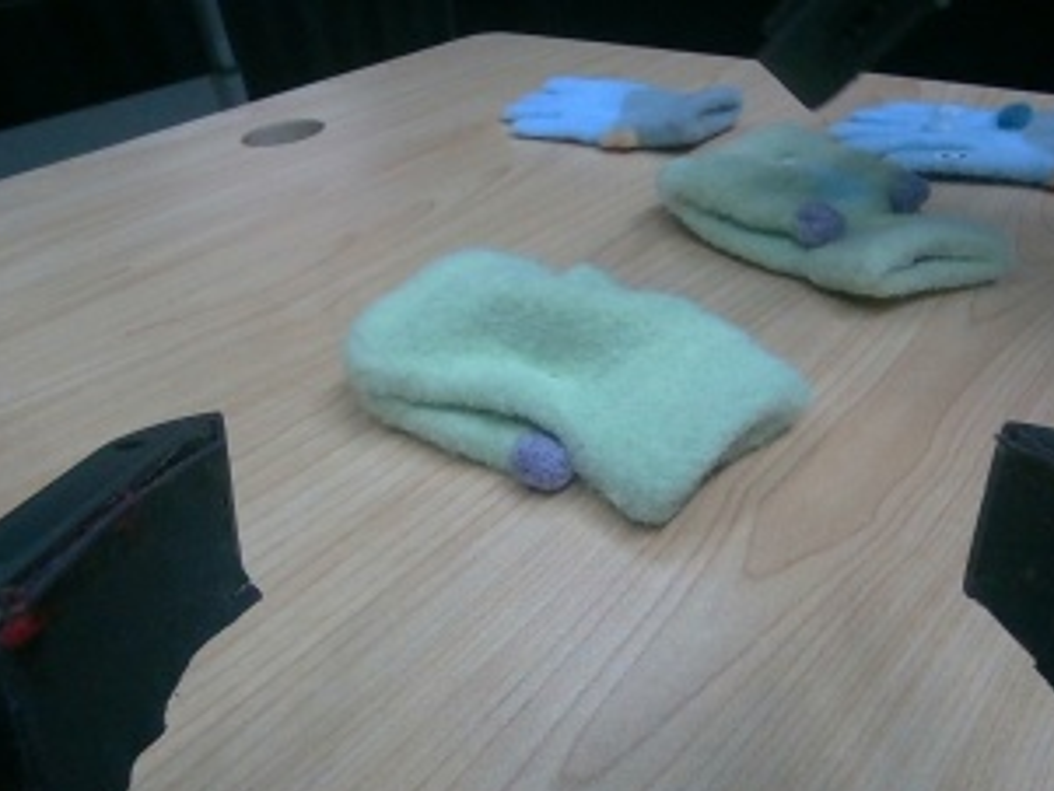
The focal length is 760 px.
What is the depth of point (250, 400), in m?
0.231
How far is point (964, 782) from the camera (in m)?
0.125
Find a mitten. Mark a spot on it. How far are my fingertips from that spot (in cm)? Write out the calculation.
Where the fingertips would meet: pixel (597, 471), depth ≈ 11.4 cm
Mitten: pixel (572, 376), depth ≈ 19.4 cm
Forward = object depth - fingertip depth = 19.4 - 11.4 = 8.0 cm
Right of the fingertips ≈ 0.1 cm
Down from the fingertips ≈ -1.9 cm
Total distance = sqrt(forward^2 + right^2 + down^2) = sqrt(8.0^2 + 0.1^2 + (-1.9)^2) = 8.2 cm
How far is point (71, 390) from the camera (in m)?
0.245
